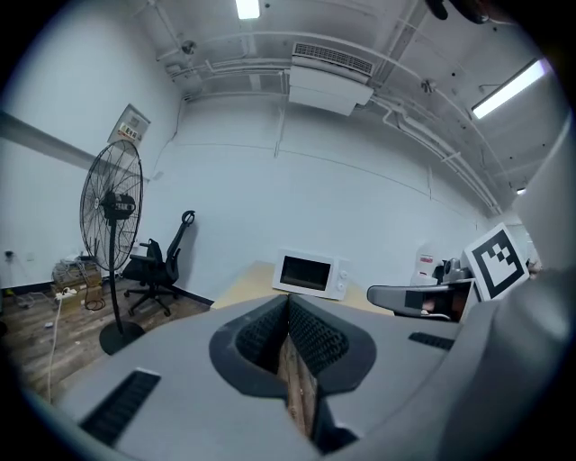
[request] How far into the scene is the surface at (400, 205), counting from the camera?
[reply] 185.5 cm.
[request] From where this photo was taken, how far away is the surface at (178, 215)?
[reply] 172.2 cm.
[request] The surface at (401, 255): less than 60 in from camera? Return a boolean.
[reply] False
